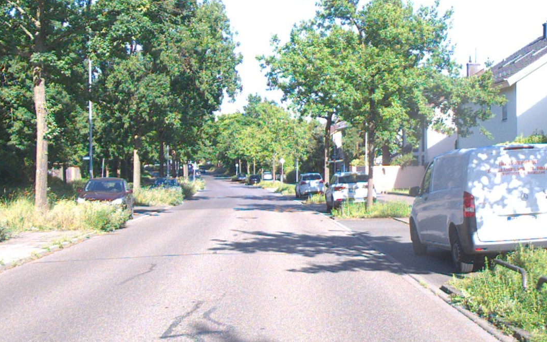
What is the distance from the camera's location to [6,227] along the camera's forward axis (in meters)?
20.9

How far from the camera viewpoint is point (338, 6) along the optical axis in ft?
98.5

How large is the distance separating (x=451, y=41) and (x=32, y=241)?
16498 millimetres

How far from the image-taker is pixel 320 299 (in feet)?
34.0

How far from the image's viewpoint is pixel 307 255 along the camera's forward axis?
15900mm

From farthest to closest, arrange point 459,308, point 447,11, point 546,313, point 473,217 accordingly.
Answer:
point 447,11, point 473,217, point 459,308, point 546,313

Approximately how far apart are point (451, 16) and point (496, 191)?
1778 cm

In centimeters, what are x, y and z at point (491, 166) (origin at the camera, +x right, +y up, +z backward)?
(330, 6, -1245)

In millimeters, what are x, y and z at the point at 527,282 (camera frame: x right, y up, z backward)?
(2900, -1208, -9373)

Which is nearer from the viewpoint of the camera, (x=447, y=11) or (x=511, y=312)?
(x=511, y=312)

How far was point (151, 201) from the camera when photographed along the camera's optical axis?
4452 cm

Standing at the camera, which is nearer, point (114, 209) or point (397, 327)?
point (397, 327)

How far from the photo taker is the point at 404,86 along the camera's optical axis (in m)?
27.6

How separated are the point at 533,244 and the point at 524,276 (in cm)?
235

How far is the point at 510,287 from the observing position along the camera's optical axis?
9300 millimetres

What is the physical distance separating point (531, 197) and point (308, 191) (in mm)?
43178

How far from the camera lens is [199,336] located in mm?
8065

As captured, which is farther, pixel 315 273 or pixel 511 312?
pixel 315 273

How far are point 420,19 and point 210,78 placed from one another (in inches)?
683

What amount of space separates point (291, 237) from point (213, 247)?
320 centimetres

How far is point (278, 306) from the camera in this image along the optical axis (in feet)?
31.4

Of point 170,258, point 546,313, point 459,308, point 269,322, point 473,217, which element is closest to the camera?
point 546,313

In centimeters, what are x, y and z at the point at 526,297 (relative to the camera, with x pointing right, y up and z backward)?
(272, -129, -881)
